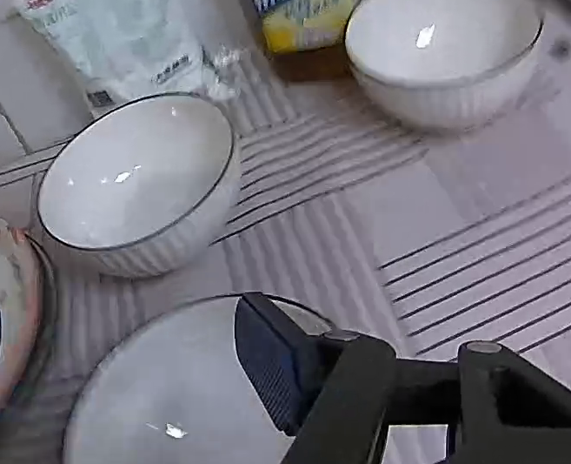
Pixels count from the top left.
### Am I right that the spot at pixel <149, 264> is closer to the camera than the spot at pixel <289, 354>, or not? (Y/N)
N.

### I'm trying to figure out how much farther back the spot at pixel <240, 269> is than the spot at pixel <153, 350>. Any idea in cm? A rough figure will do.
5 cm.

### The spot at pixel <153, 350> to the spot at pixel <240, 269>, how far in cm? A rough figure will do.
7 cm.

